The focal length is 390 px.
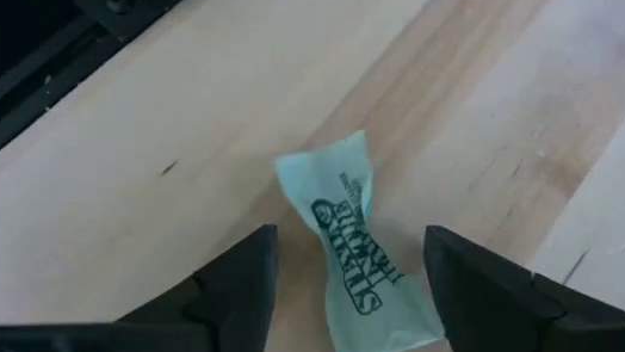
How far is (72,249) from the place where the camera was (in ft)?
0.341

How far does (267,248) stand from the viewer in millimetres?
94

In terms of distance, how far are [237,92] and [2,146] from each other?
6.7cm

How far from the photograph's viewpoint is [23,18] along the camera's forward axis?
0.400ft

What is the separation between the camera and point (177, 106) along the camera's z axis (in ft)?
0.381

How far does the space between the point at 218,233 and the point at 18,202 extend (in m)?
0.056

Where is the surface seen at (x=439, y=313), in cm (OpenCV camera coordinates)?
(3.2, 3.4, 9.5)

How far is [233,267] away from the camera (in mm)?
80

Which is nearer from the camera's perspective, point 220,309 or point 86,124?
point 220,309

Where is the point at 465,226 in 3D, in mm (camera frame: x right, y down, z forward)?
(43, 14, 107)

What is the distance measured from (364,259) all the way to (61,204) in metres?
0.083

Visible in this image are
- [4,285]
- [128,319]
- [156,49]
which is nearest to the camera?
[128,319]

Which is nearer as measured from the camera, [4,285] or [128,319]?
[128,319]

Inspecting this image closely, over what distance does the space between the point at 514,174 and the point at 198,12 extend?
110 millimetres

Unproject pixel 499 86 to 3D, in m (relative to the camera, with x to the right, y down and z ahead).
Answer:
(0.059, -0.028, 0.120)

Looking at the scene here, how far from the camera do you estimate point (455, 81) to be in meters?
0.120

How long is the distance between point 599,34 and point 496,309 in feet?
0.364

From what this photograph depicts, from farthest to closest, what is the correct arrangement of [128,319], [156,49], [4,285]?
[156,49] → [4,285] → [128,319]

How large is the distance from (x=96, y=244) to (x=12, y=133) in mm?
41

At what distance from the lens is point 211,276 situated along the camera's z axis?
0.251ft

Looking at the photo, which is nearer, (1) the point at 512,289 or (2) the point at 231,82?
(1) the point at 512,289

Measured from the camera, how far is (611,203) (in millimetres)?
110

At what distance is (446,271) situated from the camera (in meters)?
0.089
